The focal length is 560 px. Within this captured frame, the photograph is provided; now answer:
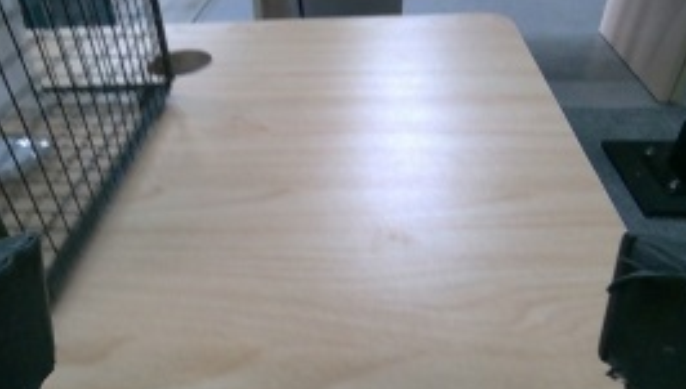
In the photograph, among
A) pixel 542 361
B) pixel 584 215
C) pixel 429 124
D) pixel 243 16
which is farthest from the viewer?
pixel 243 16

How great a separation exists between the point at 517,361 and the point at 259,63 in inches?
11.29

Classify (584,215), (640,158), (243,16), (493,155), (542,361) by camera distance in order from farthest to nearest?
(243,16), (640,158), (493,155), (584,215), (542,361)

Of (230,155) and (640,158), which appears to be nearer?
(230,155)

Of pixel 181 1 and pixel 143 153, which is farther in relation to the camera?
pixel 181 1

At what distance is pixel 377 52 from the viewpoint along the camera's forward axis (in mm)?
418

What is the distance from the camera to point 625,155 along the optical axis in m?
1.495

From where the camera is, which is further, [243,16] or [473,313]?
[243,16]

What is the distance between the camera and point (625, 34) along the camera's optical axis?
1989 mm

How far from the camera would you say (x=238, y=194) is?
278mm

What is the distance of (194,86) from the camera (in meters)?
0.382

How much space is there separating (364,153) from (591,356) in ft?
0.496

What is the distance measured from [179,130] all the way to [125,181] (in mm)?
57

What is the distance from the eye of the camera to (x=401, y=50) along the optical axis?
42.0 centimetres

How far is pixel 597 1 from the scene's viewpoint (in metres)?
2.422

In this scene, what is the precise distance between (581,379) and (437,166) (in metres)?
0.132

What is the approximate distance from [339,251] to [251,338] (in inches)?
2.31

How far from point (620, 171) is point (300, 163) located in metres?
1.349

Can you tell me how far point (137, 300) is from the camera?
0.720 feet

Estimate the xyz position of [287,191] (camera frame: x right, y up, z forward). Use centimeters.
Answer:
(-2.8, 0.1, 28.0)

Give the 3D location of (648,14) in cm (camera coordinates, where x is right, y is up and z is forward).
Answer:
(92.0, 54.8, 184.1)

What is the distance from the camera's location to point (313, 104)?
0.354 meters

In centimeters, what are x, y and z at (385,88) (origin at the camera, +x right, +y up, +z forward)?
(2.6, 6.8, 36.9)
